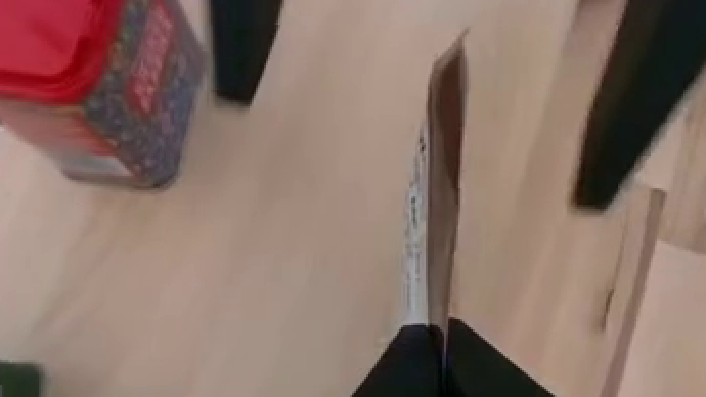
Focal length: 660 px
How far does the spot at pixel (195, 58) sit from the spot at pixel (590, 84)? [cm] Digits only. 26.5
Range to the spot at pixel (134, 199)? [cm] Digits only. 24.8
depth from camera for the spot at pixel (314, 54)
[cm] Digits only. 26.4
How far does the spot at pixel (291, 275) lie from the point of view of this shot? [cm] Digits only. 23.7
